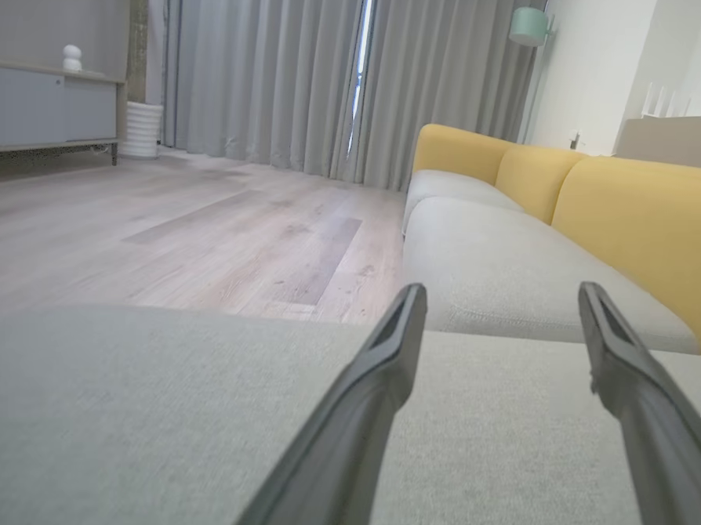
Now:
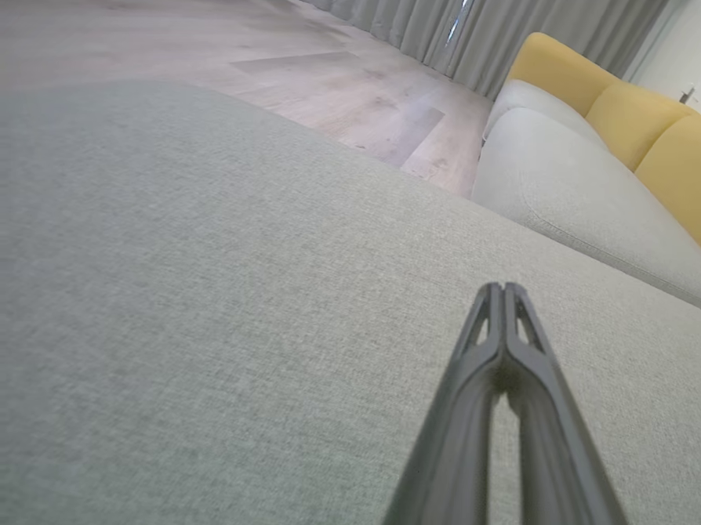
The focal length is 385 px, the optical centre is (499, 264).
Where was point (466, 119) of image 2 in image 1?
[384, 218]
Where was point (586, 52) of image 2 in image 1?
[477, 127]
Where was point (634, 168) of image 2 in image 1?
[550, 220]
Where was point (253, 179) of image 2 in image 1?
[112, 412]
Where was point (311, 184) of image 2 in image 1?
[182, 390]
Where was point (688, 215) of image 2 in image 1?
[609, 249]
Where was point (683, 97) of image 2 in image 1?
[572, 144]
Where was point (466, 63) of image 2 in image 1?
[371, 167]
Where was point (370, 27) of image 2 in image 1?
[269, 159]
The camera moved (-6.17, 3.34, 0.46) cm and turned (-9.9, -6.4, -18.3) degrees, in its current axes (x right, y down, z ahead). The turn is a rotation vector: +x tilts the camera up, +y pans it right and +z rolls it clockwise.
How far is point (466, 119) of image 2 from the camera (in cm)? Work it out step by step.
Same point in image 1: (384, 218)
Lens distortion: small
Corrected for the turn = (384, 218) rotated by (9.9, 6.4, 18.3) degrees = (456, 123)
Parallax in x = 456 - 466 = -10 px
Pixels from centre = 456 - 499 = -43 px
Depth = (focal length · move right - pixels from centre · move ahead) / parallax = (385 · (-6.17) - (-43) · 0.46) / (-10) = (-2375.45 - (-19.78)) / (-10) = -2355.67 / (-10) = 235.6 cm
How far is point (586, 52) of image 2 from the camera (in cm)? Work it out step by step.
Same point in image 1: (477, 127)
Lens distortion: small
Corrected for the turn = (477, 127) rotated by (9.9, 6.4, 18.3) degrees = (579, 53)
Parallax in x = 579 - 586 = -7 px, too small to triangulate
Depth ≈ 326.5 cm
